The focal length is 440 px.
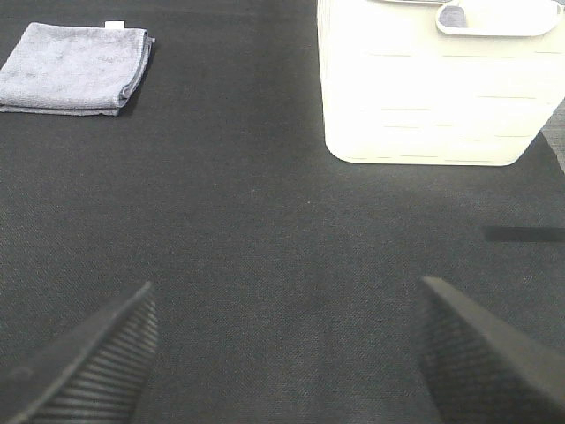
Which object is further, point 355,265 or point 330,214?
point 330,214

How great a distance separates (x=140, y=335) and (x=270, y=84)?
0.493 m

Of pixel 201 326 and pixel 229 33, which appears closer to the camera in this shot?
pixel 201 326

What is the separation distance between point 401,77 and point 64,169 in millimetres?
351

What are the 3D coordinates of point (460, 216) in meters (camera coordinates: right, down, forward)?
(0.176, 0.020, 0.439)

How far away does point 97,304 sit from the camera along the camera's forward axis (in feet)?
1.231

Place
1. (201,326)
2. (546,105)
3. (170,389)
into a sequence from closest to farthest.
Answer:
(170,389), (201,326), (546,105)

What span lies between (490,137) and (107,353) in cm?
43.0

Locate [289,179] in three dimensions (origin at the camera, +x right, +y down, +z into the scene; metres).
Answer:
(0.007, -0.018, 0.466)

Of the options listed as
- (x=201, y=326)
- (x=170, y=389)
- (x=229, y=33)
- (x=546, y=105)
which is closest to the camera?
(x=170, y=389)

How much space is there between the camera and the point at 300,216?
1.427 feet

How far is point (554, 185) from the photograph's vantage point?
0.466 metres

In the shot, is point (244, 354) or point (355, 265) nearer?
point (244, 354)

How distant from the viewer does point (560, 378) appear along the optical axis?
7.4 cm

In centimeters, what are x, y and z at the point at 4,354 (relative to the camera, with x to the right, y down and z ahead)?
(-21.7, 12.3, 34.8)

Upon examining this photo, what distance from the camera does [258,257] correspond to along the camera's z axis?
406mm

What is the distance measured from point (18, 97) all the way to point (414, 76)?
0.439 metres

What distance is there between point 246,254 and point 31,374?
33.1cm

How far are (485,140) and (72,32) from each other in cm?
53.0

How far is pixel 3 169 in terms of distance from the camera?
0.468m

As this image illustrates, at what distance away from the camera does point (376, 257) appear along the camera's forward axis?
40.8cm

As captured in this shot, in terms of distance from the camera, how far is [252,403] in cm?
32.9

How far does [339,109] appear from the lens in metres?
0.427
